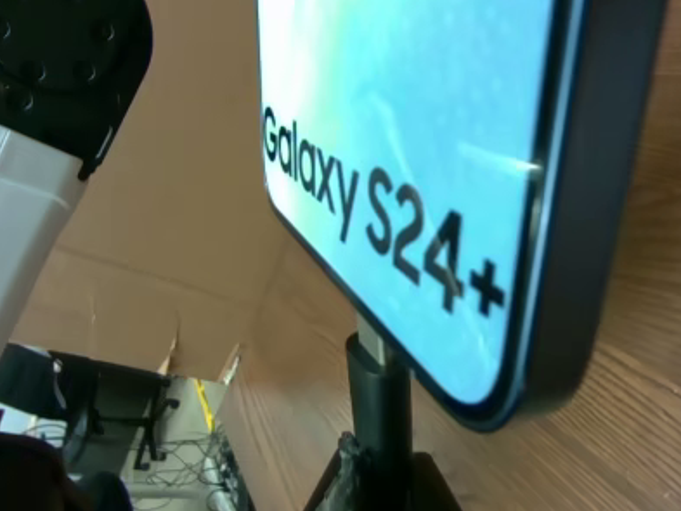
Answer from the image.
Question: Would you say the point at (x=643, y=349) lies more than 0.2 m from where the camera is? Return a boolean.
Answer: true

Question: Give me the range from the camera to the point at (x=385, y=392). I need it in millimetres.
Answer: Measured from the camera, the point at (x=385, y=392) is 79 mm away.

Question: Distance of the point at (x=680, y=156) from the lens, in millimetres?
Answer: In this image, the depth of the point at (x=680, y=156) is roughly 392 mm.

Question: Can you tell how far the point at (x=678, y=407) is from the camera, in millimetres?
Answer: Seen from the camera, the point at (x=678, y=407) lies at a depth of 337 mm.

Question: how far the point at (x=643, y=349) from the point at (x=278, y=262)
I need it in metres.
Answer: Measured in 3D, the distance from the point at (x=643, y=349) to the point at (x=278, y=262) is 0.665 m.

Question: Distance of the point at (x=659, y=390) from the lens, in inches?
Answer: Seen from the camera, the point at (x=659, y=390) lies at a depth of 13.8 in.

